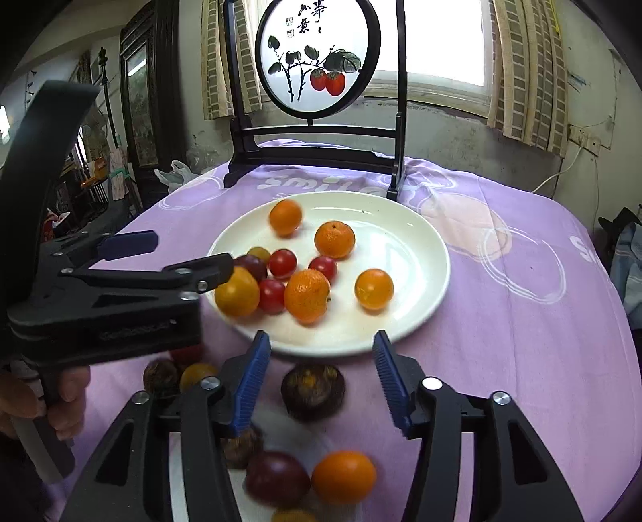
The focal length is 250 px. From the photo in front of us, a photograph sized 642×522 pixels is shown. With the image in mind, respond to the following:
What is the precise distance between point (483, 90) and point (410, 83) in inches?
12.05

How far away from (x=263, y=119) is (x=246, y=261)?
1.156 m

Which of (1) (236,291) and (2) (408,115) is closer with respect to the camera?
(1) (236,291)

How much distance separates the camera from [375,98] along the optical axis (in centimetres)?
81.5

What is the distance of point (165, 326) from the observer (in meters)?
0.093

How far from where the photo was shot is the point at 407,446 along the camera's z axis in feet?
0.444

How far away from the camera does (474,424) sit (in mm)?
63

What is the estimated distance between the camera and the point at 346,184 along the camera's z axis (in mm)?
428

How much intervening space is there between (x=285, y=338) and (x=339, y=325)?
48 millimetres

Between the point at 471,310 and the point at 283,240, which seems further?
the point at 283,240

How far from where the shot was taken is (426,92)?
717 mm

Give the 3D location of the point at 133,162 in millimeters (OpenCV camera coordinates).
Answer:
(-1408, -830, 1301)

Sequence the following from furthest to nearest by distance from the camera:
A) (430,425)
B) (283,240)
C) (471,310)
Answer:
(283,240) → (471,310) → (430,425)

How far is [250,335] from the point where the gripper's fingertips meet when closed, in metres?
0.071

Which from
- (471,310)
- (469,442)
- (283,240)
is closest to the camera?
(469,442)

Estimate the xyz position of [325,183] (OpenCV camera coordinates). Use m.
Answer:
(0.006, -0.164, 0.433)

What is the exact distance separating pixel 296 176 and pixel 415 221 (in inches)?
10.92

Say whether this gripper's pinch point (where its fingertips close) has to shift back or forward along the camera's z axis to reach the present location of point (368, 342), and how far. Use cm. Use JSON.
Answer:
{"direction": "forward", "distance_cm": 3.4}

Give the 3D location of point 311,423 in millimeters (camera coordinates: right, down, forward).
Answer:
(-8, 108, 155)

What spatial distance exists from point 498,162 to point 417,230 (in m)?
0.871

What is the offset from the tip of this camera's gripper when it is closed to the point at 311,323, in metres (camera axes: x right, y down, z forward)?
(-0.010, 0.007, 0.085)

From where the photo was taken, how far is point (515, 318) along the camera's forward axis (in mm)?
198

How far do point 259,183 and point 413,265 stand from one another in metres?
0.347

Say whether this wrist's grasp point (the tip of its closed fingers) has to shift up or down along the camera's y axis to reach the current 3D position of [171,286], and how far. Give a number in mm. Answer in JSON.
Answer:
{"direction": "up", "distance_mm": 31}

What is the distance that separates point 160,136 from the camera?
1.078 meters

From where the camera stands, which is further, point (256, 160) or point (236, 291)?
point (256, 160)

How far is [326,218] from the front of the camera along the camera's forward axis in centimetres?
33.5
